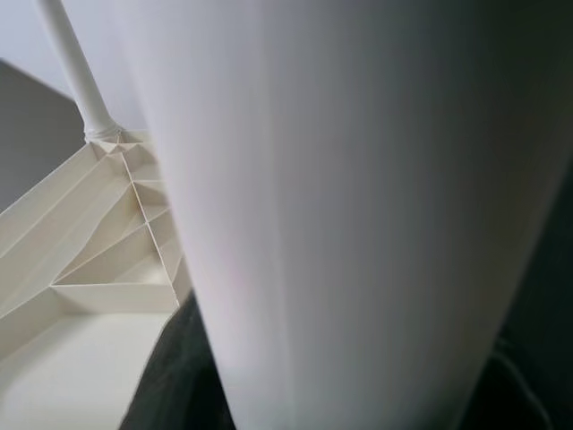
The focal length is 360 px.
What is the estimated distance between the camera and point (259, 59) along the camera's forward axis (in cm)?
4.9

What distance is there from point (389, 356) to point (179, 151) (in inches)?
2.03

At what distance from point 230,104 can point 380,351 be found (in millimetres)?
49

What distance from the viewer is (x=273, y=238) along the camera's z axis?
0.058m

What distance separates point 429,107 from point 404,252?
0.022 m

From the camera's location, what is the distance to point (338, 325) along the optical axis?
62 millimetres

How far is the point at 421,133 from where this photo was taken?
4.9 cm

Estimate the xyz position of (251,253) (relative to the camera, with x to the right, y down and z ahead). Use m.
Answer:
(-0.006, 0.007, 0.060)

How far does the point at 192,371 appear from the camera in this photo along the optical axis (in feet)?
0.202

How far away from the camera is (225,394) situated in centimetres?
6.7

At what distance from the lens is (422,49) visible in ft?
0.151

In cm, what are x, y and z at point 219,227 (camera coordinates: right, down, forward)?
(-1.1, 0.3, 6.1)

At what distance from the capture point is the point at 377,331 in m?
0.062

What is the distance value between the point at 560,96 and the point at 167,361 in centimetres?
7.4

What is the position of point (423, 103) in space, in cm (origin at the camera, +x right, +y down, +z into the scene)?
(1.8, -1.4, 4.8)

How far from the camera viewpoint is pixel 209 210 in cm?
6.1
